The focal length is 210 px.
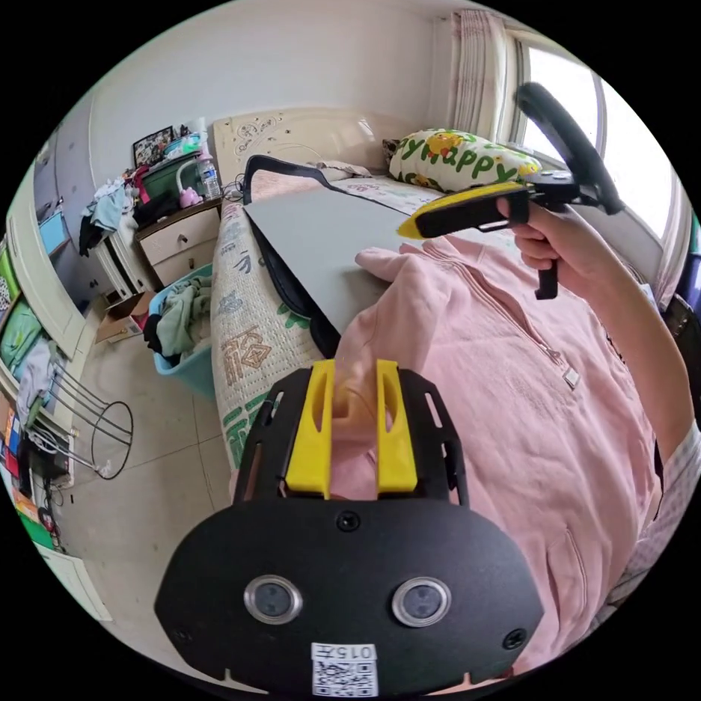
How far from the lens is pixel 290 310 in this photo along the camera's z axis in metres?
0.30

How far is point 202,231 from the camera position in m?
0.96

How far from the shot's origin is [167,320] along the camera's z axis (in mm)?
510

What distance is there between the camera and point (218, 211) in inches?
36.99

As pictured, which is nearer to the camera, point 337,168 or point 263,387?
point 263,387

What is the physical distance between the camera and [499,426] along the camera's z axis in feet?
0.56

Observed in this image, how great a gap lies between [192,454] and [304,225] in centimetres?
85.7

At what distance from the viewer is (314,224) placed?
1.689 ft

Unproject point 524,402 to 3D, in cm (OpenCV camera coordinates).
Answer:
(19.9, 5.9, 18.5)

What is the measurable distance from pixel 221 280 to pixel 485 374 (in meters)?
0.52

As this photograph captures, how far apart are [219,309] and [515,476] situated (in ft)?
1.62

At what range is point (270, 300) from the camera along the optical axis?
330mm

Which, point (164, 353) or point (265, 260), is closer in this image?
point (265, 260)

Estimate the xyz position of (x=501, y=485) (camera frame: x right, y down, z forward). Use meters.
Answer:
(0.136, 0.120, 0.134)

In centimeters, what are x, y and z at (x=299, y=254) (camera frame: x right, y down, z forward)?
(-10.2, -19.1, 38.9)

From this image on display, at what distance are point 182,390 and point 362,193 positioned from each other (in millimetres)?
1277

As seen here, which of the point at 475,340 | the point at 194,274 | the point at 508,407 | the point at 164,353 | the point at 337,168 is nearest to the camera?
the point at 508,407

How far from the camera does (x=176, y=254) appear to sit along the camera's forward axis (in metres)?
0.96

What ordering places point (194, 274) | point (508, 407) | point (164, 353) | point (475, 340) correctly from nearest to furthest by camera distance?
1. point (508, 407)
2. point (475, 340)
3. point (164, 353)
4. point (194, 274)

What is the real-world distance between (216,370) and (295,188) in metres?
1.16

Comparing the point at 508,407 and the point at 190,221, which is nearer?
the point at 508,407

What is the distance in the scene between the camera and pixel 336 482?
0.472ft

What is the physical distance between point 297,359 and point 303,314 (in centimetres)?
7.4
